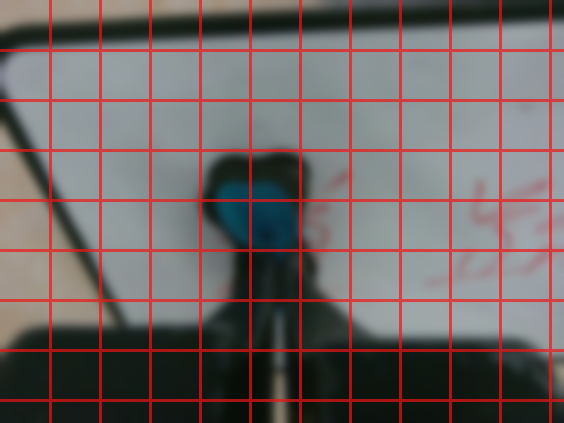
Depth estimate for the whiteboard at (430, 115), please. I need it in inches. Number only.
4.9
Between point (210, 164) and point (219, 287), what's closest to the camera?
point (210, 164)
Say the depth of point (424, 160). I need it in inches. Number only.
5.3
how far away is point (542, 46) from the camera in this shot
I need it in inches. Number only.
4.5
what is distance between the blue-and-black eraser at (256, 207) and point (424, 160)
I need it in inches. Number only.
2.4
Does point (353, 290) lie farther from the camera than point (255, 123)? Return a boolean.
True
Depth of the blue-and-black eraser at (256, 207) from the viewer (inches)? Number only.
4.8
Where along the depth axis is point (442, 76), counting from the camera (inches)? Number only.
4.6
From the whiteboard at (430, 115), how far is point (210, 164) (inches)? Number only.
3.0
